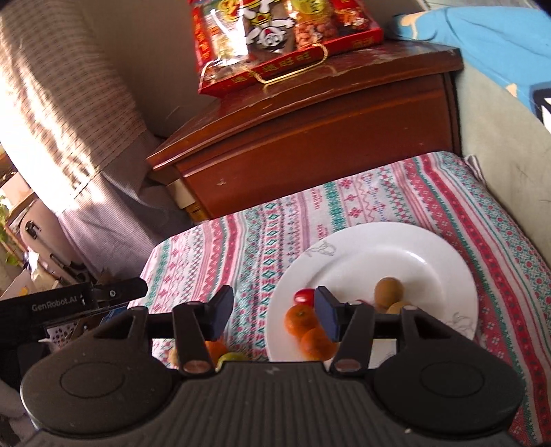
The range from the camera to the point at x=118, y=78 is 22 inches.
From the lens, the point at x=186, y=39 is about 22 inches away.
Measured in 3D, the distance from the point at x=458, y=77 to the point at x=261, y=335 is 16 inches.
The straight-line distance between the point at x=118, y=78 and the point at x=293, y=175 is 25 inches.
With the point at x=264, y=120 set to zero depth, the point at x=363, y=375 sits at -10 inches.
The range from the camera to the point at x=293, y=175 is 15 inches.
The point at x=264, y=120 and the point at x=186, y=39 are 21 inches apart.
